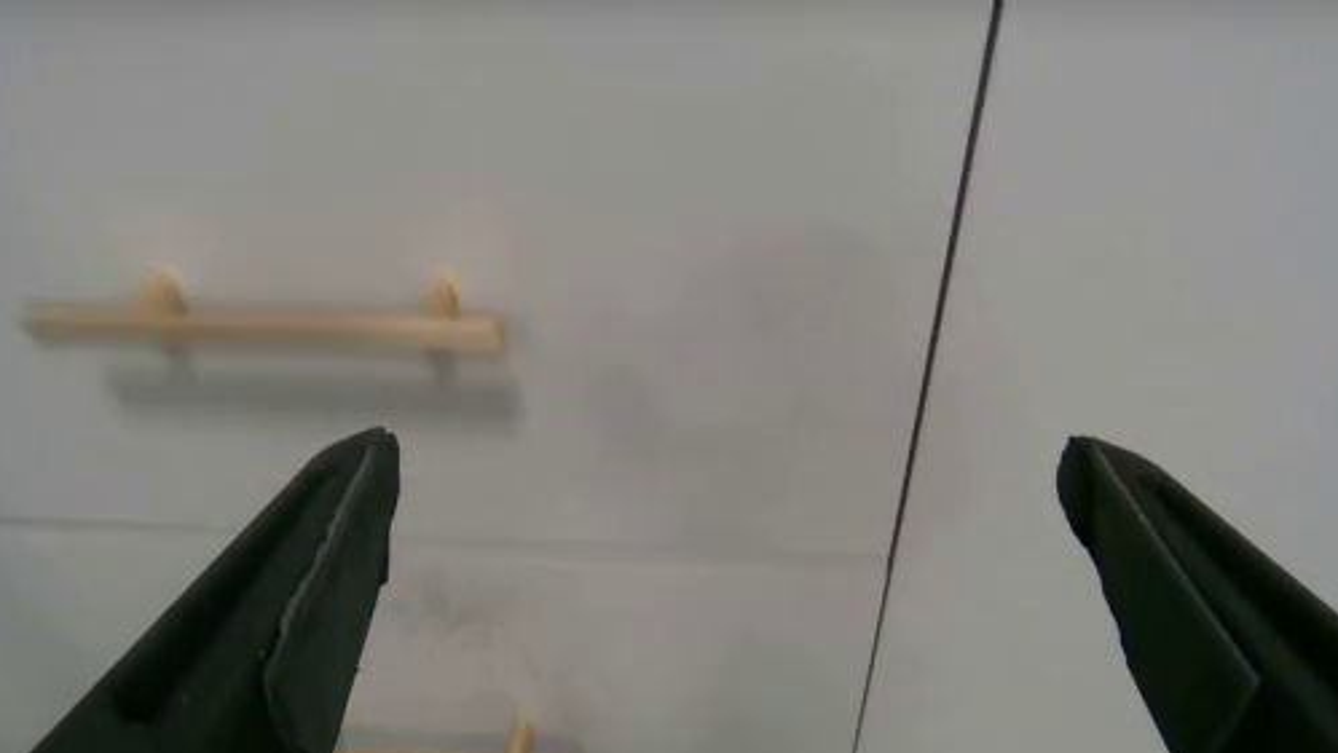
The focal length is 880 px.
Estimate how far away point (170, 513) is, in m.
0.355
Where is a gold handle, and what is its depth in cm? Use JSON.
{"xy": [154, 320], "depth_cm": 28.7}
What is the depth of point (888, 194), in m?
0.261
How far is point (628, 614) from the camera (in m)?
0.389
